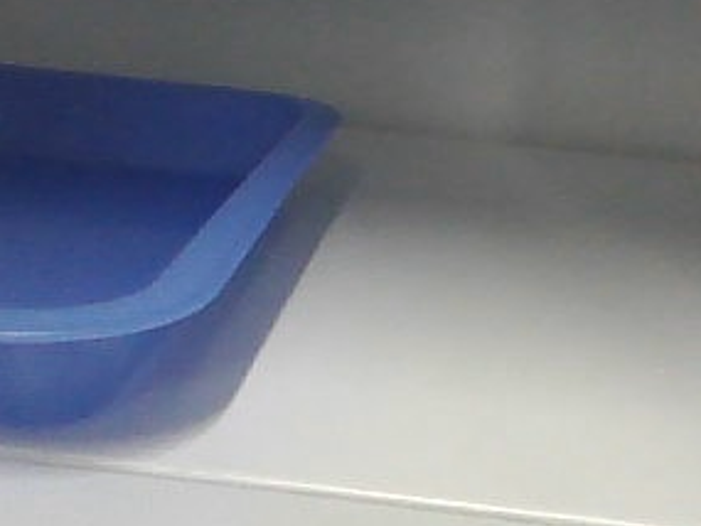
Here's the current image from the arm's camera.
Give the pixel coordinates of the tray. (1, 318)
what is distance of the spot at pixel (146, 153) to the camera about 46.8 cm
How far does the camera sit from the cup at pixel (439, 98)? not in this picture
